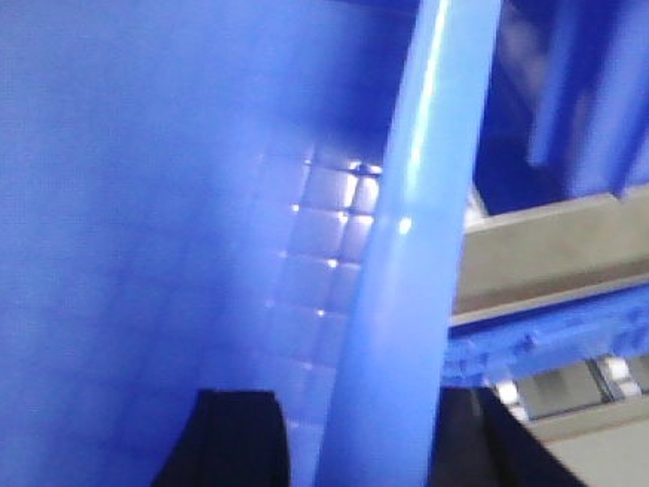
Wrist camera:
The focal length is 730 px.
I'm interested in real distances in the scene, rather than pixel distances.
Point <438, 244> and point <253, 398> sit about 3.9 centimeters from each other.
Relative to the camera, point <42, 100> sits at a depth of 33.1 centimeters.
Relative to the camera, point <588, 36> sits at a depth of 32.3 centimeters.
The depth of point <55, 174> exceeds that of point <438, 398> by 20.8 centimeters.
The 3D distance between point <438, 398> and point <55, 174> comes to 25.1 centimeters.
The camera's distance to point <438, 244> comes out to 11.9 centimeters.
